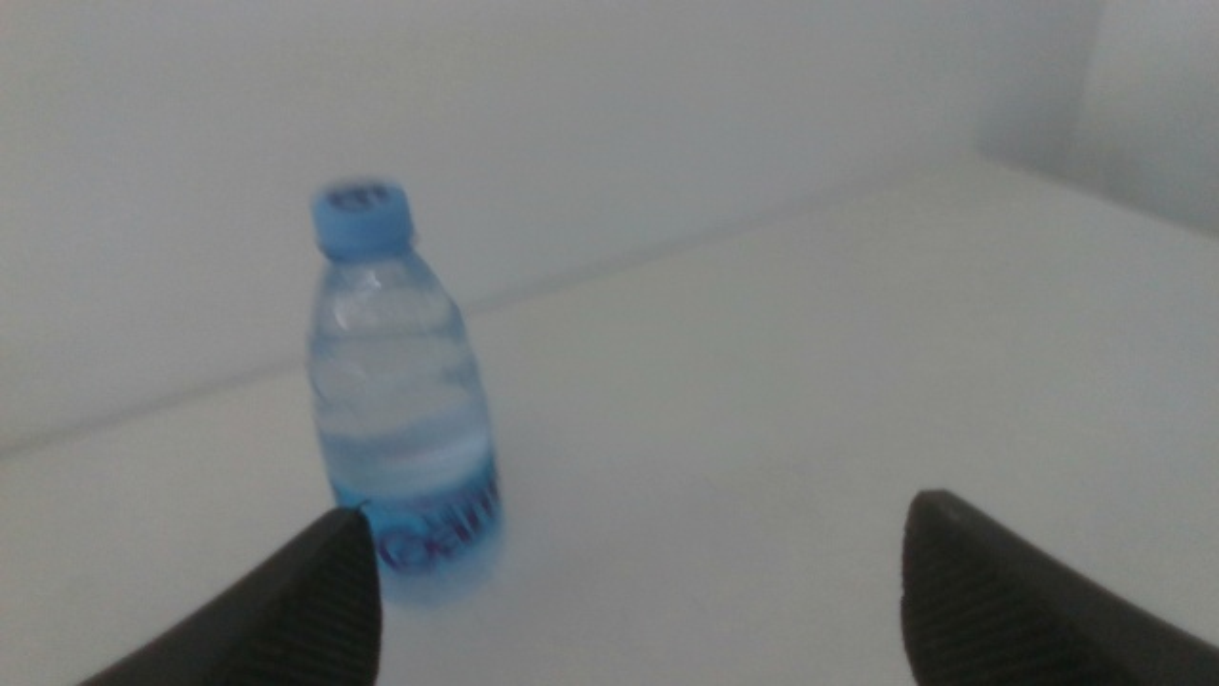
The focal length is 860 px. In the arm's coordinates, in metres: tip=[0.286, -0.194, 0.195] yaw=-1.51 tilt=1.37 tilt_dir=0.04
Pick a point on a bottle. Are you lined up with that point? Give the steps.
Bottle: pixel (404, 473)
Where the gripper would land, going straight down: below the picture
Error right in the picture ≈ -0.074 m
Error up in the picture ≈ 0.158 m
Picture right, in the arm's axes = (cos(yaw), sin(yaw)) = (cos(-1.51), sin(-1.51)) = (0.061, -0.998)
Picture up, in the arm's axes = (-sin(yaw), cos(yaw)) = (0.998, 0.061)
Move = error right × picture right + error up × picture up = -0.074 × (0.061, -0.998) + 0.158 × (0.998, 0.061) = (0.153, 0.083) m
Target = tip + move = (0.286, -0.194) + (0.153, 0.083) = (0.439, -0.111) m
Distance to move = √(0.153² + 0.083²) = 0.174 m
Lined up (within 0.02 m)? 0.174 ≥ 0.02, so no
